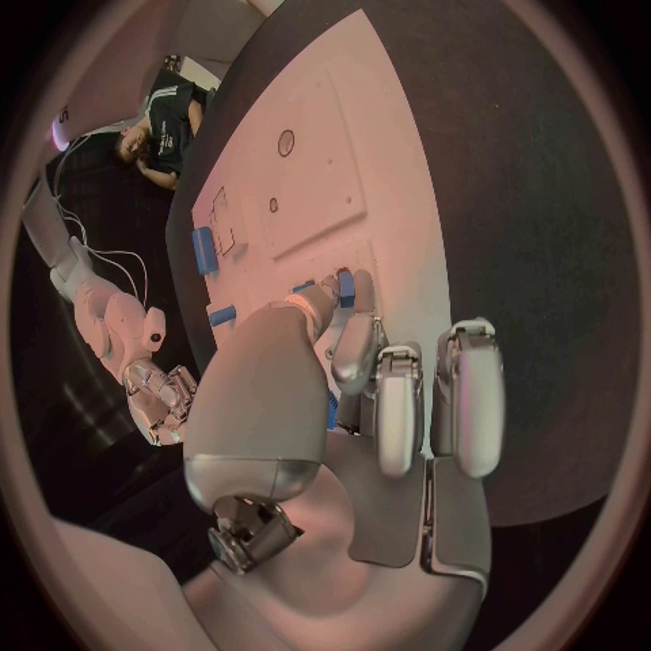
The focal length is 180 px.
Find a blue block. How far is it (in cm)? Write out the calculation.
Location: (202, 238)
Opposite edges: (200, 228), (208, 271)
Size in the image = sqrt((208 - 200)^2 + (271 - 228)^2) = 44 px
True size: about 6.1 cm
Distance from the camera = focal length * true size / size in the image = 180 * 6.1 / 44 = 25.0 cm
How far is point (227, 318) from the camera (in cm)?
24.3
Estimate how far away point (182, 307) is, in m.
0.50
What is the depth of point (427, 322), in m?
0.13
